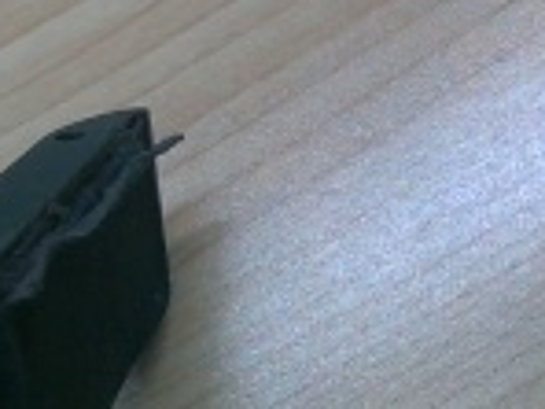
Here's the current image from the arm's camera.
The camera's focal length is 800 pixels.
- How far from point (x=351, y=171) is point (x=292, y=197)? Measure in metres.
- 0.009m
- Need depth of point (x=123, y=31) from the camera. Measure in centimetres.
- 12.3cm
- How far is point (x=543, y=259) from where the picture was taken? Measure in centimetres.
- 10.0cm
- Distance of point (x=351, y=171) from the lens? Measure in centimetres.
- 10.9cm
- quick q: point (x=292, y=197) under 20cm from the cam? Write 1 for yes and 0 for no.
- 1
